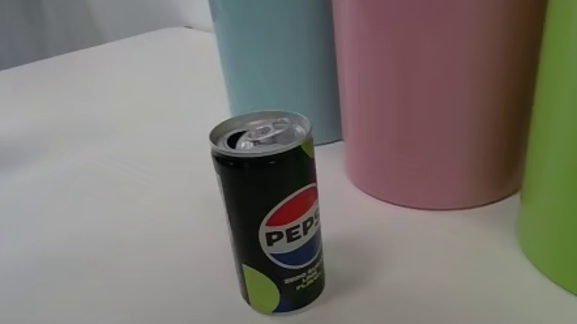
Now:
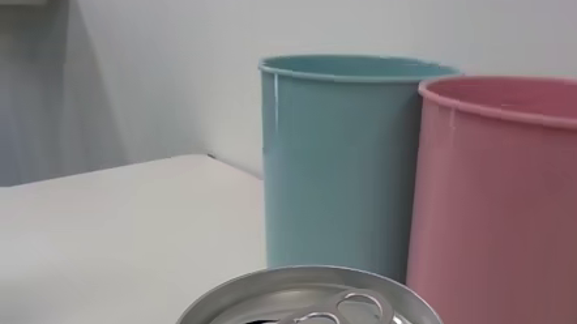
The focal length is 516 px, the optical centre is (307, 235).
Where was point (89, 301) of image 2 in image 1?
[70, 140]
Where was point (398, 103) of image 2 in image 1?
out of view
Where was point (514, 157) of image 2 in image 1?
out of view
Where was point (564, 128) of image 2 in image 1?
out of view
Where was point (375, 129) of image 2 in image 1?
out of view
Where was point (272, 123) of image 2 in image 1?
out of view
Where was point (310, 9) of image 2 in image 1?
out of view
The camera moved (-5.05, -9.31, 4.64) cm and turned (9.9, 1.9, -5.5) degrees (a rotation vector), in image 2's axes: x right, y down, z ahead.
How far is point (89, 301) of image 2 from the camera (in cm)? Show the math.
Same point in image 1: (70, 140)
Lens distortion: small
Corrected for the turn = (70, 140) rotated by (-9.9, -1.9, 5.5) degrees = (60, 206)
Disparity in y = 206 - 301 = -95 px
Pixels from centre = 206 - 235 = -29 px
Depth = (focal length * move down - pixels from centre * move ahead) / disparity = (516 * (-9.31) - (-29) * 4.64) / (-95) = (-4803.96 - (-134.56)) / (-95) = -4669.4 / (-95) = 49.2 cm
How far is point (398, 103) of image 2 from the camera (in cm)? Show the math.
Same point in image 1: out of view, so can't triangulate
Estimated depth ~ 34.5 cm
